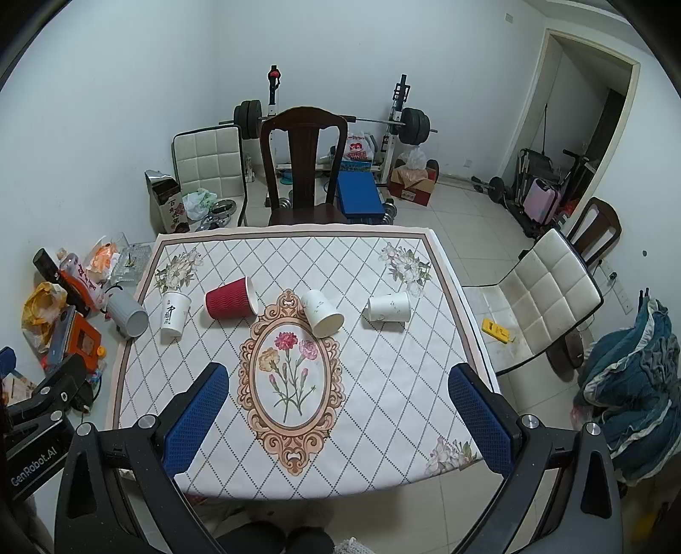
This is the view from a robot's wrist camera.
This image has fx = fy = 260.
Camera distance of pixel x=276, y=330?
55.6 centimetres.
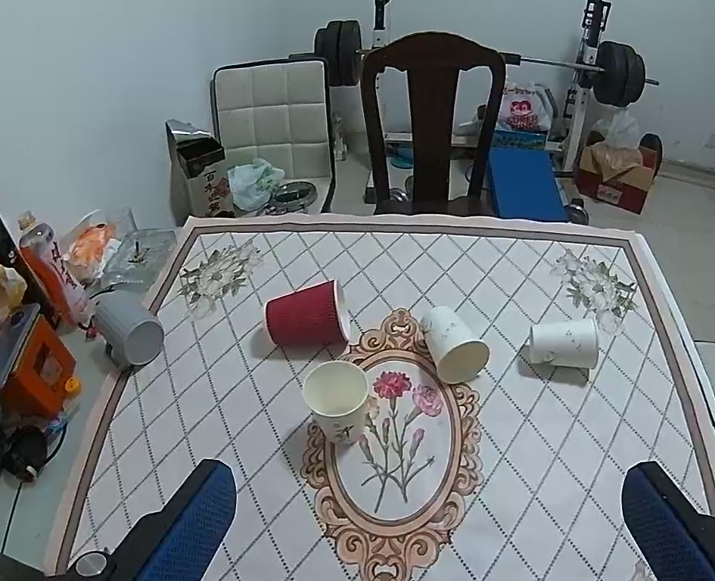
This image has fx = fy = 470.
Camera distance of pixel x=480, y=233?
80.5 centimetres.
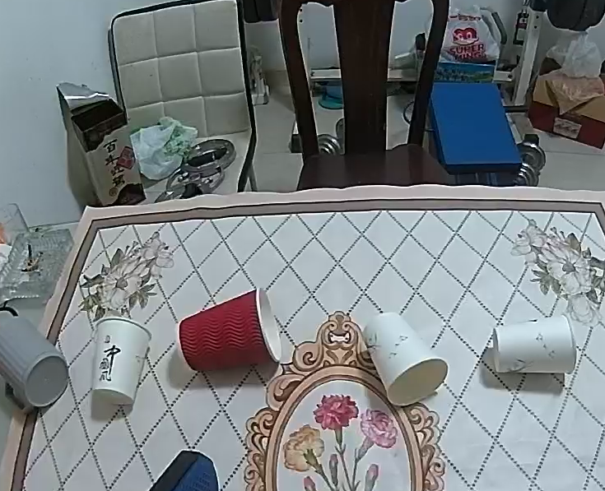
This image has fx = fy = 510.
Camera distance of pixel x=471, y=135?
170.8 centimetres.
